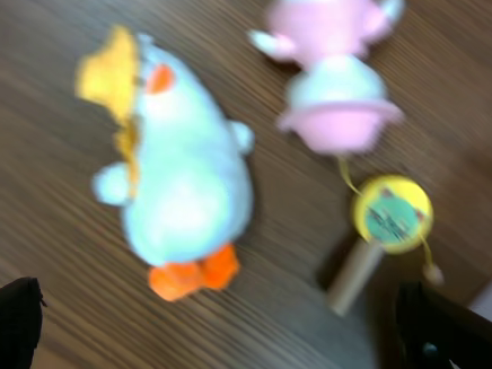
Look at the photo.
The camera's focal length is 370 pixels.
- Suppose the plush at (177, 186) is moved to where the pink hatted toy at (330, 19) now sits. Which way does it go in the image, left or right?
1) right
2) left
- 1
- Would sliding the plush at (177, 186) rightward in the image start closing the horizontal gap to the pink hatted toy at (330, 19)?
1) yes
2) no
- 1
